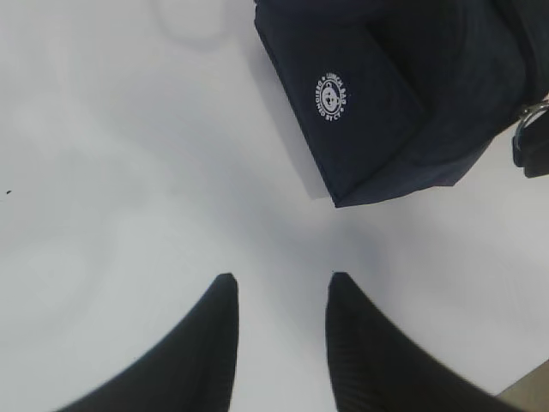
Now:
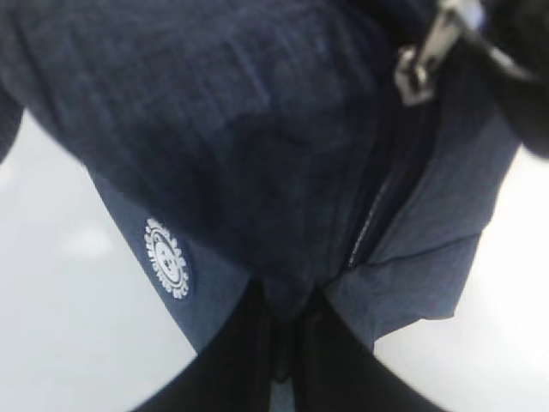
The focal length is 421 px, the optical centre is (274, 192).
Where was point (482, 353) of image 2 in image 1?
[483, 264]
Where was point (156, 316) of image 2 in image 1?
[293, 187]
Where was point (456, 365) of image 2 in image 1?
[466, 266]
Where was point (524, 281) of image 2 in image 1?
[522, 232]
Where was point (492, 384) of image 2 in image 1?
[484, 282]
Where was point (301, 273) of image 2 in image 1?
moved
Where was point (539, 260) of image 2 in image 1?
[536, 223]
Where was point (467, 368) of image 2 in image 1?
[472, 269]
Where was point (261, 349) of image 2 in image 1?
on the gripper
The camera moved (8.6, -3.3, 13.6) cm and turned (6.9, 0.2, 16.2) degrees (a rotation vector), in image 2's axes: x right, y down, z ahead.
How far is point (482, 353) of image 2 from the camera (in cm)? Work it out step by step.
In image 1: (483, 264)
Lens distortion: small
Corrected for the turn = (483, 264) rotated by (-6.9, -0.2, -16.2) degrees = (504, 254)
Disparity in y = 254 - 353 = -99 px
Pixels from centre = 254 - 192 = 62 px
Depth = (focal length * move down - pixels from centre * move ahead) / disparity = (421 * (-3.3) - 62 * 13.6) / (-99) = (-1389.3 - 843.2) / (-99) = -2232.5 / (-99) = 22.6 cm
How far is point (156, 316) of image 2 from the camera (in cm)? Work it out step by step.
In image 1: (293, 187)
Lens distortion: small
Corrected for the turn = (293, 187) rotated by (-6.9, -0.2, -16.2) degrees = (297, 232)
Disparity in x = 297 - 156 = 141 px
Pixels from centre = 297 - 274 = 23 px
Depth = (focal length * move right - pixels from centre * move ahead) / disparity = (421 * 8.6 - 23 * 13.6) / 141 = (3620.6 - 312.8) / 141 = 3307.8 / 141 = 23.5 cm
